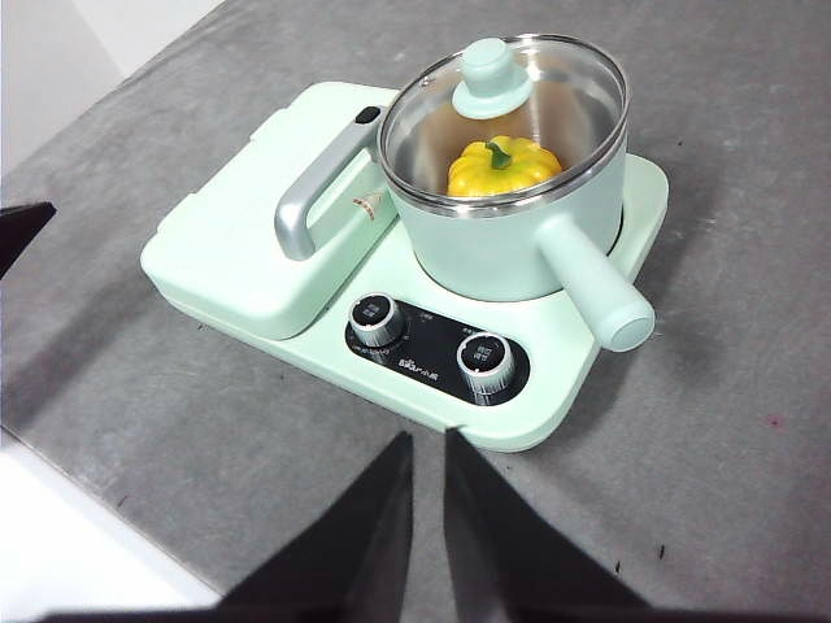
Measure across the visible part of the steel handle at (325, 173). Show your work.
Actual size ≈ 12.3 cm
Edges: (283, 250), (361, 109)
Size in the image = √((361 - 283)² + (250 - 109)²) = 161 px
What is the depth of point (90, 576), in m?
0.402
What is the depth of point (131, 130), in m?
0.783
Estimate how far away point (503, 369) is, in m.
0.343
